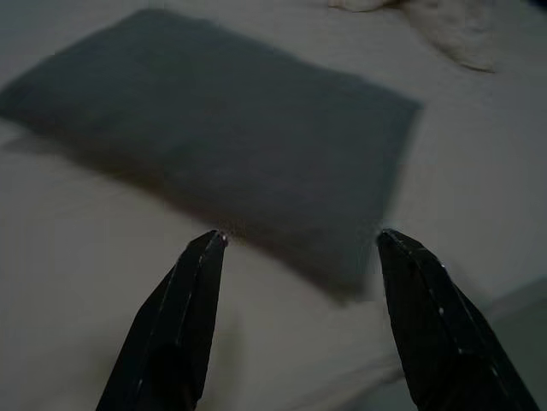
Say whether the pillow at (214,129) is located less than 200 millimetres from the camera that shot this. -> no
